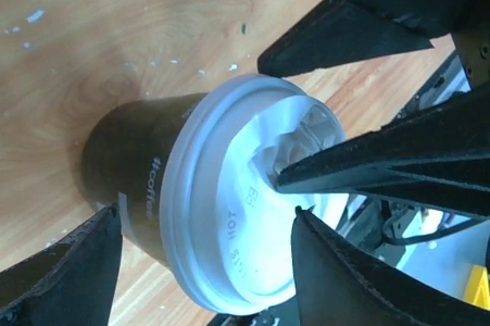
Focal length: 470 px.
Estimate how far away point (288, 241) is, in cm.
17.4
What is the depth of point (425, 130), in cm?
13.0
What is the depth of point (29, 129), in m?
0.209
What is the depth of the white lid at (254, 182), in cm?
16.6
